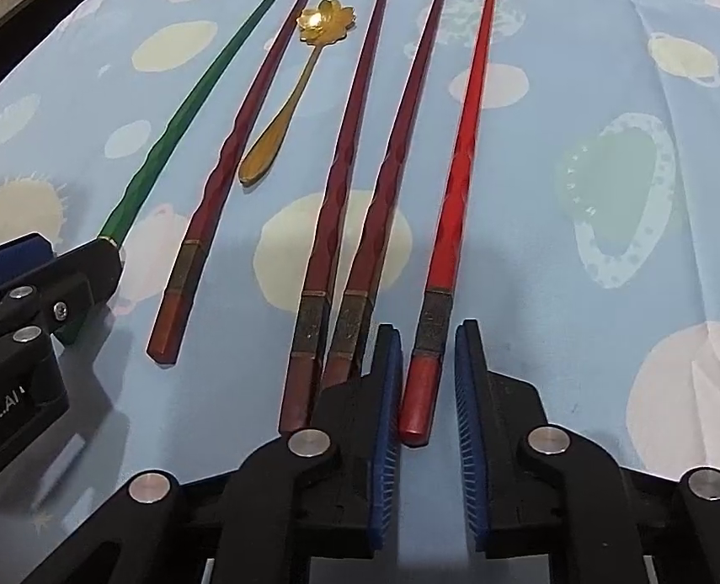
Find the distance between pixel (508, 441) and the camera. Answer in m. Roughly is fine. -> Around 0.08 m.
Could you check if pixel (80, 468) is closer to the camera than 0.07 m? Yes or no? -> no
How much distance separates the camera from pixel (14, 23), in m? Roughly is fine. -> I'd say 0.34 m.
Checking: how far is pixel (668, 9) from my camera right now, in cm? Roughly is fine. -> 20 cm, roughly.
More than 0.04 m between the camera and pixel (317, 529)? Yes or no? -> yes
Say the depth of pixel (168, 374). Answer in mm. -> Estimated at 138 mm.
